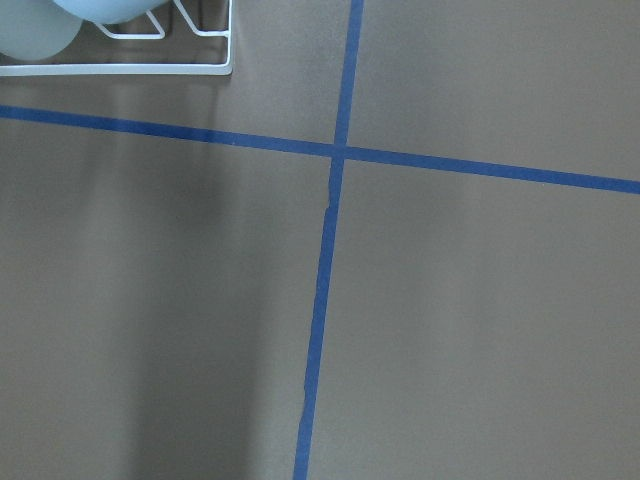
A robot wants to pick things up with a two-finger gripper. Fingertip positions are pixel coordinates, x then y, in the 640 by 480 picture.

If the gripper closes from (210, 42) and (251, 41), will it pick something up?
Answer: Yes

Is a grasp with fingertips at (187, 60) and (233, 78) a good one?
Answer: No

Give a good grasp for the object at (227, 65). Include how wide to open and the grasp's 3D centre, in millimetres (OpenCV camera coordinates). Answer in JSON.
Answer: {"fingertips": [[199, 48], [221, 90]], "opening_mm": 38, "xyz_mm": [-85, -131, 357]}

